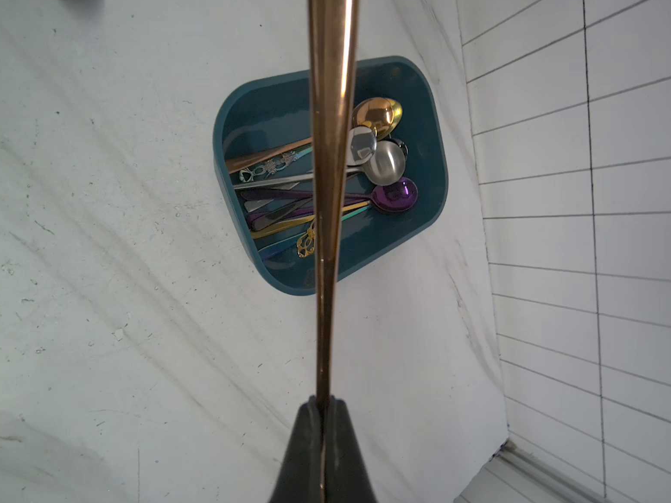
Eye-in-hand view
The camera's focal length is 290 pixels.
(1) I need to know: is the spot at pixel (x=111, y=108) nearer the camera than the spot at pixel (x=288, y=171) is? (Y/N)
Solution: Y
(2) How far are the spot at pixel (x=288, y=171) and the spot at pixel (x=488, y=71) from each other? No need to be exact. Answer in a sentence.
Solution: A string stretched from the spot at pixel (x=288, y=171) to the spot at pixel (x=488, y=71) would measure 373mm.
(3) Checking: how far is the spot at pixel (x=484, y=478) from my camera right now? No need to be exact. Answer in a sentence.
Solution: From the viewpoint of this photo, the spot at pixel (x=484, y=478) is 590mm away.
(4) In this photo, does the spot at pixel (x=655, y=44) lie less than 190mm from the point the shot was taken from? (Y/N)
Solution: N
